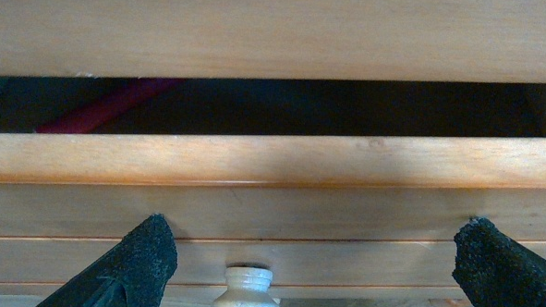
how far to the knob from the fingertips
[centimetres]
3.5 centimeters

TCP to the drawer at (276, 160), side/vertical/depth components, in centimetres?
Left 0.8 centimeters, up 2.8 centimeters, back 1.1 centimeters

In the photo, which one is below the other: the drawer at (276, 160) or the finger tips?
The finger tips

